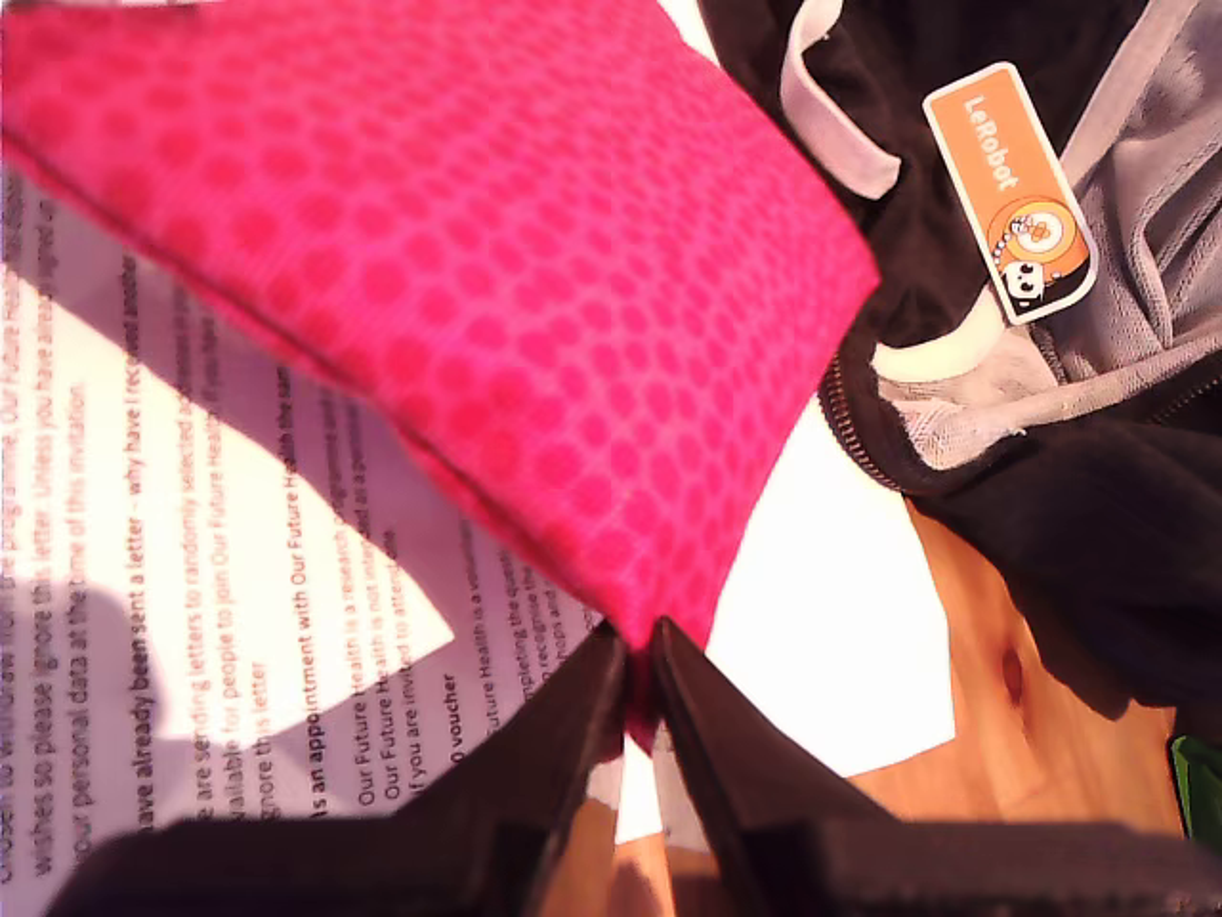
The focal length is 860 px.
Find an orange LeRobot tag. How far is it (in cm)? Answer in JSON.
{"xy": [1011, 191], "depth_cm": 33.0}
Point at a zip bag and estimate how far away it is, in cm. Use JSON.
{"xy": [518, 287], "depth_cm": 12.7}
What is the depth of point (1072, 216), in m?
0.321
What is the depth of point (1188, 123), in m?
0.304
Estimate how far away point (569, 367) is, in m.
0.125
